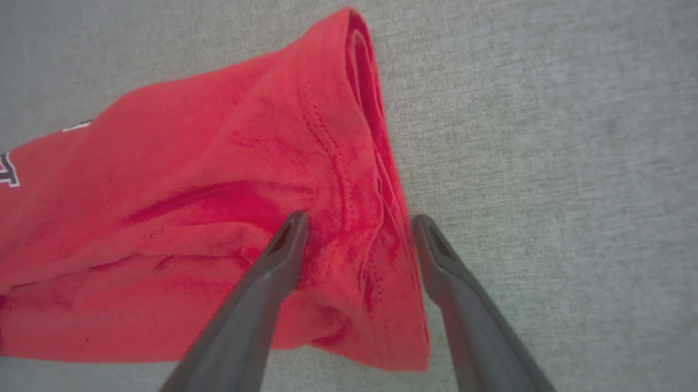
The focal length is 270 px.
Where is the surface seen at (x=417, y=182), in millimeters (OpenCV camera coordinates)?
(26, -5, 102)

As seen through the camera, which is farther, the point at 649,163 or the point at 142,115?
the point at 142,115

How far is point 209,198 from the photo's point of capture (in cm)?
11.7

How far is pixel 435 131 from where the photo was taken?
0.10 m

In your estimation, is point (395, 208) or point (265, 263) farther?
point (395, 208)

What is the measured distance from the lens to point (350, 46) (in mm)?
91

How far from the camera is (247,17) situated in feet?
0.40

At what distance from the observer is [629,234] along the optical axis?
0.09 m

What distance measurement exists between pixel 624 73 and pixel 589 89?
0.01 meters

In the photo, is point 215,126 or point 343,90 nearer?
point 343,90

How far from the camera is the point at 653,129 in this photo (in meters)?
0.08

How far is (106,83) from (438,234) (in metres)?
0.19

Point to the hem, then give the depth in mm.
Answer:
[390, 207], 100 mm

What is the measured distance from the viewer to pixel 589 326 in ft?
0.29

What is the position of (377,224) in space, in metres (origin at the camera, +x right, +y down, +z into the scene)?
(0.010, 0.011, 0.097)

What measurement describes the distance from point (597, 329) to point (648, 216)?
4.2 centimetres

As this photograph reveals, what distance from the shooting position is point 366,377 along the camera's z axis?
113 millimetres

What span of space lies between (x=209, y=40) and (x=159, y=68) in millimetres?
33
